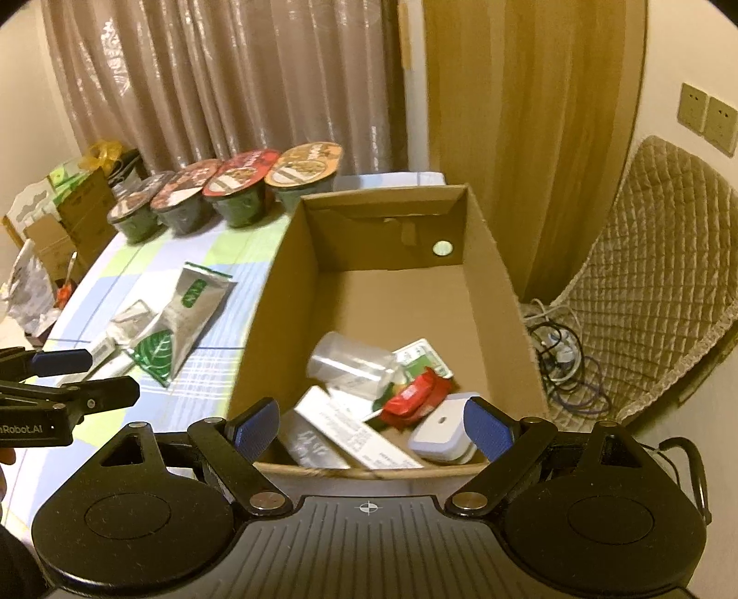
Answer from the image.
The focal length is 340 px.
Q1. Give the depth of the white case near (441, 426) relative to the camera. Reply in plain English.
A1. From where the picture was taken, the white case near (441, 426) is about 28 centimeters away.

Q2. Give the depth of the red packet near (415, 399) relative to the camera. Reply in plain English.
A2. From where the picture was taken, the red packet near (415, 399) is about 30 centimeters away.

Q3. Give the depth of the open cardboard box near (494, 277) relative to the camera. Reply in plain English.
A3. From where the picture was taken, the open cardboard box near (494, 277) is about 31 centimeters away.

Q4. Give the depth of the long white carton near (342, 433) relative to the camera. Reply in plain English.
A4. From where the picture was taken, the long white carton near (342, 433) is about 27 centimeters away.

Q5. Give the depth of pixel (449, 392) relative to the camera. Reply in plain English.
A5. From where the picture was taken, pixel (449, 392) is about 32 centimeters away.

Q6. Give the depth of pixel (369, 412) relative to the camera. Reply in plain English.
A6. From where the picture was taken, pixel (369, 412) is about 32 centimeters away.

